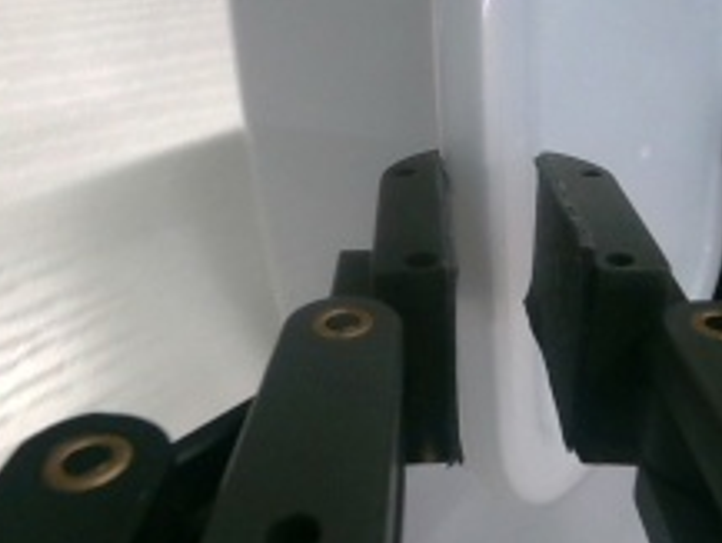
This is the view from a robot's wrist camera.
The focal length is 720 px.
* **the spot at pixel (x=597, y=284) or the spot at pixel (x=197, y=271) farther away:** spot at pixel (x=197, y=271)
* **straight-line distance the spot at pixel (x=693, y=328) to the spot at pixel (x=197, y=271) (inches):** 13.2
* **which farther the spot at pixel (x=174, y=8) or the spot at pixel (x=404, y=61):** spot at pixel (x=174, y=8)
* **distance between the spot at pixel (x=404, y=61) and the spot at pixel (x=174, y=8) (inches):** 13.4
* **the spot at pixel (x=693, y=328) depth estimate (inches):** 2.7
